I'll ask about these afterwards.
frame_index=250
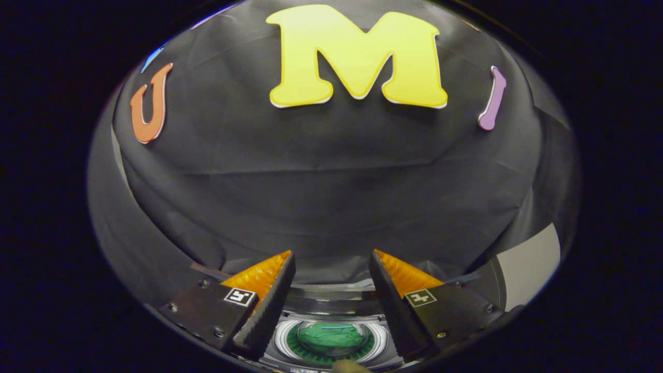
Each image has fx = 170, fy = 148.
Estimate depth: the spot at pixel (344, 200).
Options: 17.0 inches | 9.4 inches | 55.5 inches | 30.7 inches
17.0 inches
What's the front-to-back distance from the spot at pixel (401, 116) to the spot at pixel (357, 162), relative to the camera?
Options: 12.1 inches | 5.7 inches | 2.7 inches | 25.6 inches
2.7 inches
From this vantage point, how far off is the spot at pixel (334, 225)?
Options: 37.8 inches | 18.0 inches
18.0 inches
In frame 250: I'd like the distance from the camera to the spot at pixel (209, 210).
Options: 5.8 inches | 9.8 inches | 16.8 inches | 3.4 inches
16.8 inches
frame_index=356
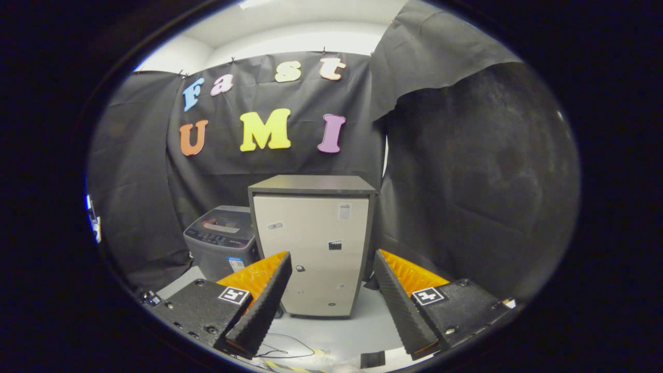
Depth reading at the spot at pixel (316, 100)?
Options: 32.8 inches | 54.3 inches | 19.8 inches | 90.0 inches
32.8 inches
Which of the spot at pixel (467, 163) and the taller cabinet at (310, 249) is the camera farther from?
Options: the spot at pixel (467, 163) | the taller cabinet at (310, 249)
the spot at pixel (467, 163)
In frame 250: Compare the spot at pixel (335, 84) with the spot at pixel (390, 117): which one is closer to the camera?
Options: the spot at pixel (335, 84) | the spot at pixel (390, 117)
the spot at pixel (335, 84)
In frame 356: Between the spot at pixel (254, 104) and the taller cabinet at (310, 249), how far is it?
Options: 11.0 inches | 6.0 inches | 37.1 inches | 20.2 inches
37.1 inches
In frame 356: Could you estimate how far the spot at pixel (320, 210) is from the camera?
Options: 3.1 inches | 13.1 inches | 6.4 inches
13.1 inches
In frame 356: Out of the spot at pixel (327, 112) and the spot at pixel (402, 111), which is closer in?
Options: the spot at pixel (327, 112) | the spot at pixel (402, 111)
the spot at pixel (402, 111)
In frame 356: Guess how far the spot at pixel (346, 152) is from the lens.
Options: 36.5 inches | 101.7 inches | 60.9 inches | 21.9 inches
36.5 inches
